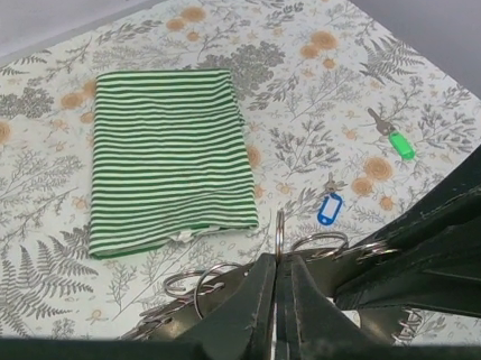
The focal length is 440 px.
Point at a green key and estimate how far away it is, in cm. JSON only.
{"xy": [398, 140], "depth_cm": 63.2}
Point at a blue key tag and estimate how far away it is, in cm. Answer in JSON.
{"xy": [331, 205], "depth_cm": 56.3}
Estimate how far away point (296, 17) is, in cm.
75.0
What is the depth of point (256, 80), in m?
0.660
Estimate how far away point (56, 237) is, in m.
0.497
